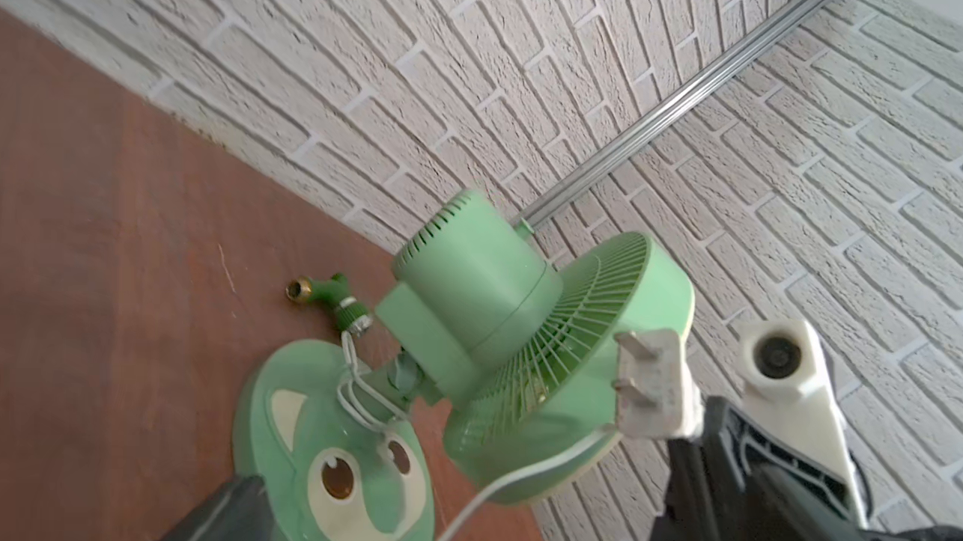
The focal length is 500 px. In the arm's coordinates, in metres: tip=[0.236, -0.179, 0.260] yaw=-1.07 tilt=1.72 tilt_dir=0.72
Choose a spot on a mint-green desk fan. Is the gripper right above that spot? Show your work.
Mint-green desk fan: pixel (506, 328)
Where the gripper would land: below the picture
Error right in the picture ≈ 0.070 m
Error up in the picture ≈ 0.248 m
Picture right, in the arm's axes = (cos(yaw), sin(yaw)) = (cos(-1.07), sin(-1.07)) = (0.480, -0.877)
Picture up, in the arm's axes = (-sin(yaw), cos(yaw)) = (0.877, 0.480)
Move = error right × picture right + error up × picture up = 0.070 × (0.480, -0.877) + 0.248 × (0.877, 0.480) = (0.251, 0.058) m
New position = tip + move = (0.236, -0.179) + (0.251, 0.058) = (0.487, -0.121) m
Distance to move = √(0.251² + 0.058²) = 0.258 m
Lined up (within 0.02 m)? 0.258 ≥ 0.02, so no
